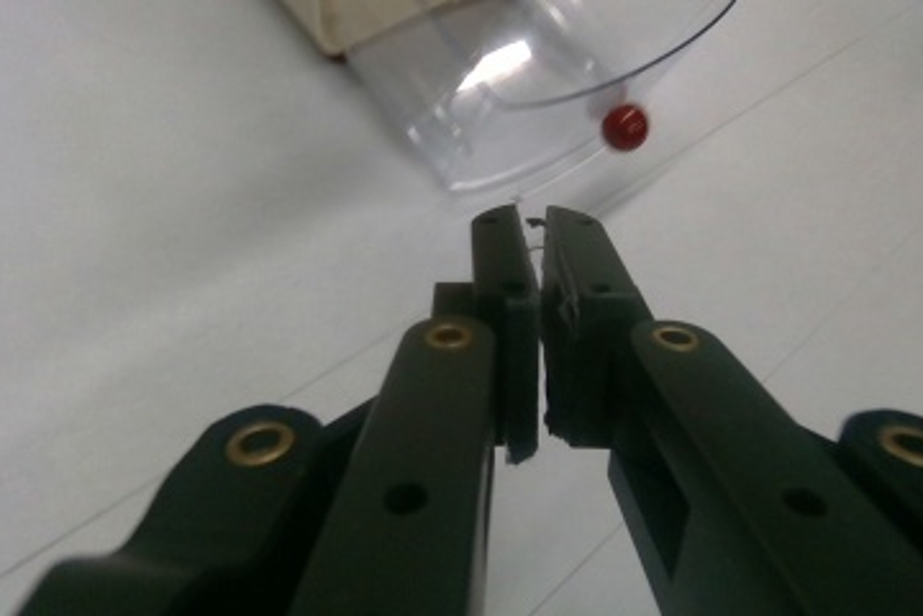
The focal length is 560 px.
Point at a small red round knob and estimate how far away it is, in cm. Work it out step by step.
Location: (626, 121)
Endpoints: (625, 103), (625, 150)
Apparent size = 150 - 103 = 47 px
True size ≈ 1.6 cm
Depth = focal length · true size / apparent size = 560 · 1.6 / 47 = 19.1 cm
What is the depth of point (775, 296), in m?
0.220
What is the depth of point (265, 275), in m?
0.184
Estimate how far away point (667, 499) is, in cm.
7.6
